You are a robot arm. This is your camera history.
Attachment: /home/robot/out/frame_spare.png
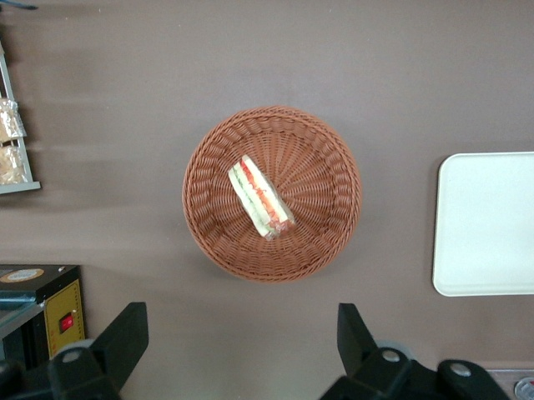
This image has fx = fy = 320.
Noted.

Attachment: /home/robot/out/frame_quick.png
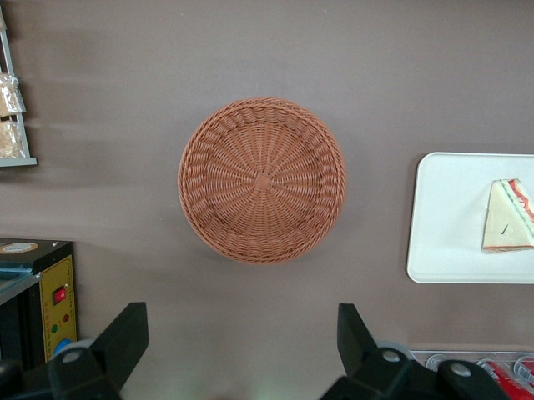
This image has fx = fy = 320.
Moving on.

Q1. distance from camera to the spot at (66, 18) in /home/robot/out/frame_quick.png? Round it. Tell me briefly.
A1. 22 in or so.

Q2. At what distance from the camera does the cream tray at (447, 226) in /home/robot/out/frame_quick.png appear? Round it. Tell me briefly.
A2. I'd estimate 25 in.

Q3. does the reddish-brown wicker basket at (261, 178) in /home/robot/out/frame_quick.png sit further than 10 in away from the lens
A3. Yes.

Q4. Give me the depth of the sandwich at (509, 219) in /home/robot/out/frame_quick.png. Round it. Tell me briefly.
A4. 23 in or so.

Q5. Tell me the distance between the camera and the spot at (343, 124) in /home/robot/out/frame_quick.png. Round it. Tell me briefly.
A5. The camera is 24 in from the spot at (343, 124) in /home/robot/out/frame_quick.png.

